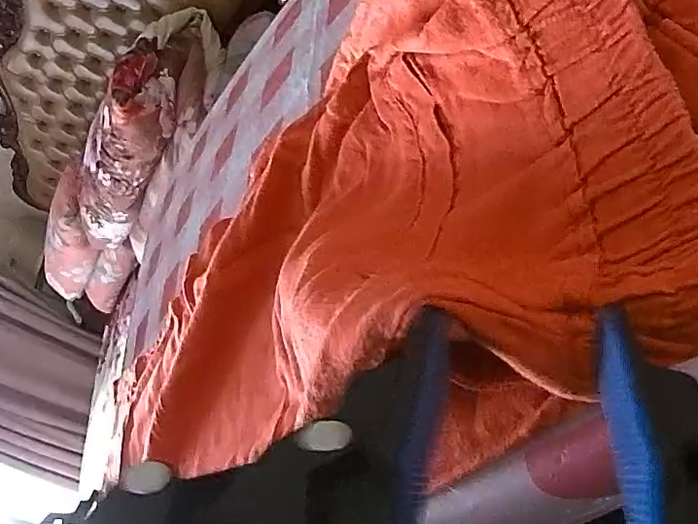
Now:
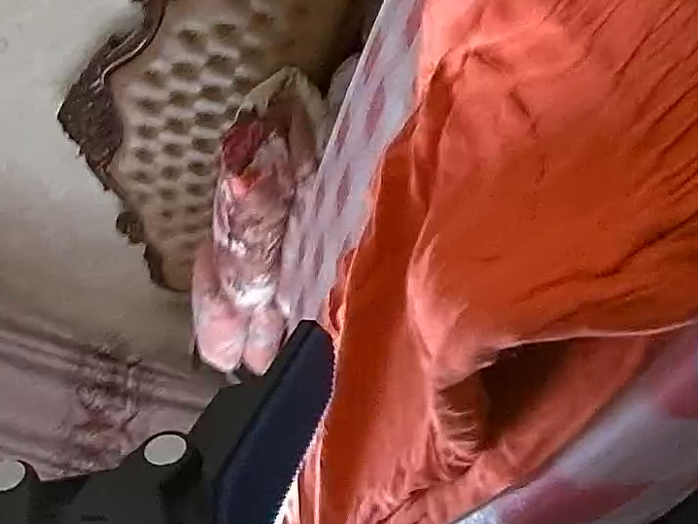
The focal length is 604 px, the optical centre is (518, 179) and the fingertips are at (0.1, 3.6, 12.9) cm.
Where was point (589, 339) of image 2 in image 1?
[476, 394]
